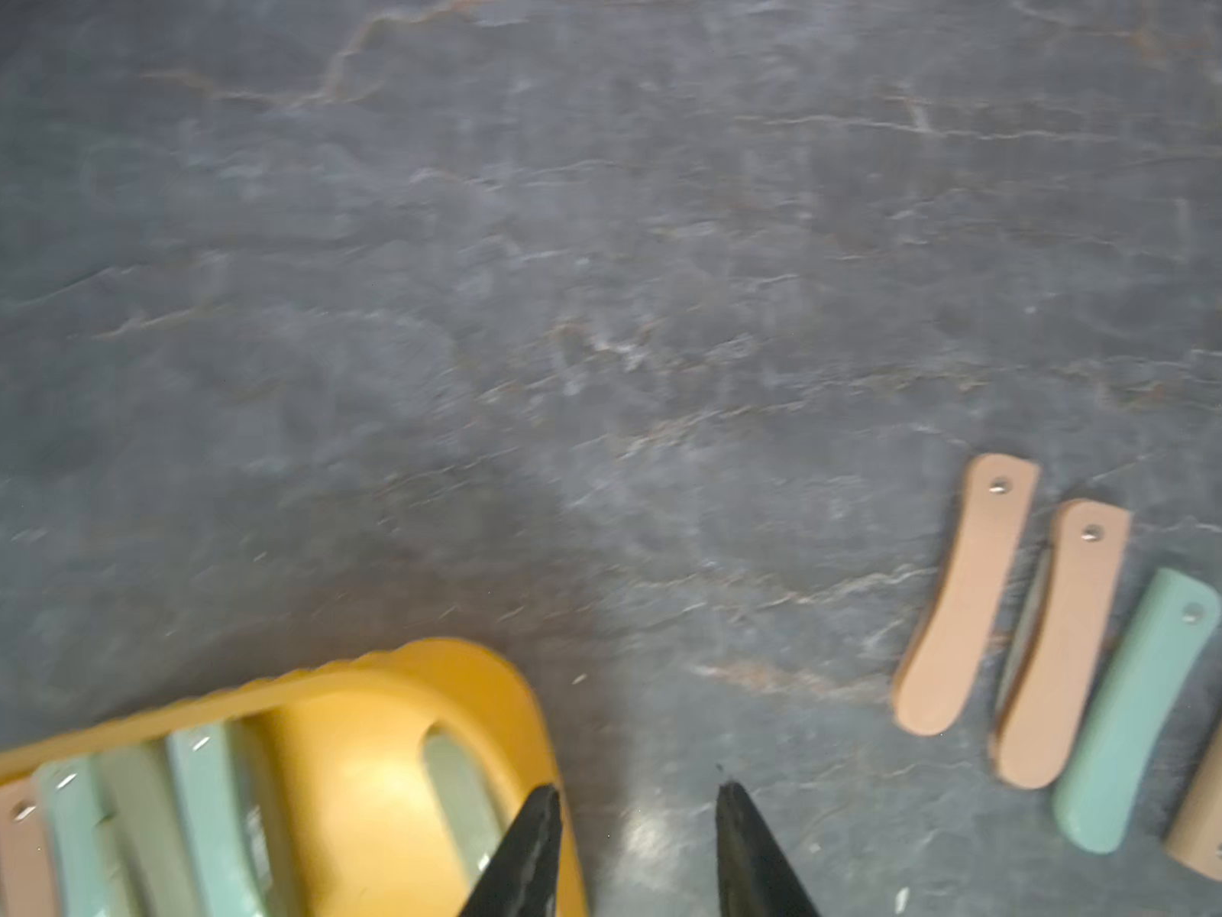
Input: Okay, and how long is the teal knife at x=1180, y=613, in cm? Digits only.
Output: 9.9
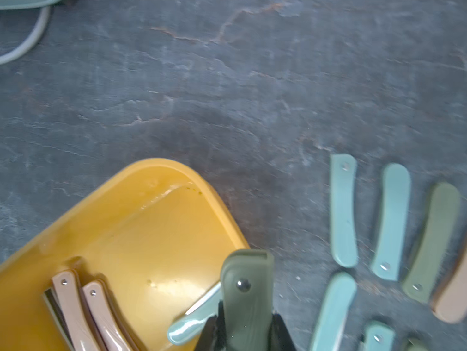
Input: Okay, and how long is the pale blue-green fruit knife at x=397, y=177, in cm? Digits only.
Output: 9.9
